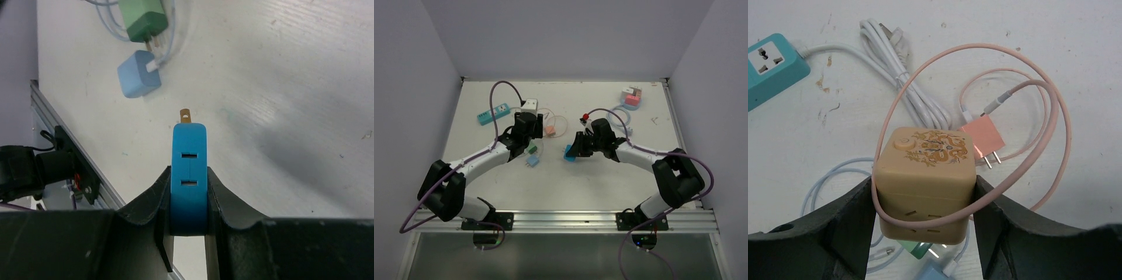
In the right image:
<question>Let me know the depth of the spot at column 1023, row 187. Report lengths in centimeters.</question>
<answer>27.0cm</answer>
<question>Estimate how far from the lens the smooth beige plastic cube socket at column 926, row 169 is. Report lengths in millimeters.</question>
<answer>117mm</answer>
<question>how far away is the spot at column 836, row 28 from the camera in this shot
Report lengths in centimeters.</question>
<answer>31.1cm</answer>
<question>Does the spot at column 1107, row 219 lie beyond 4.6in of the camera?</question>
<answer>yes</answer>
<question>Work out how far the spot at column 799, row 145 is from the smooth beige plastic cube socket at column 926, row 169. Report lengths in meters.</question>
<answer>0.227m</answer>
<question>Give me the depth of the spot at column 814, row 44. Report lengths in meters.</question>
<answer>0.305m</answer>
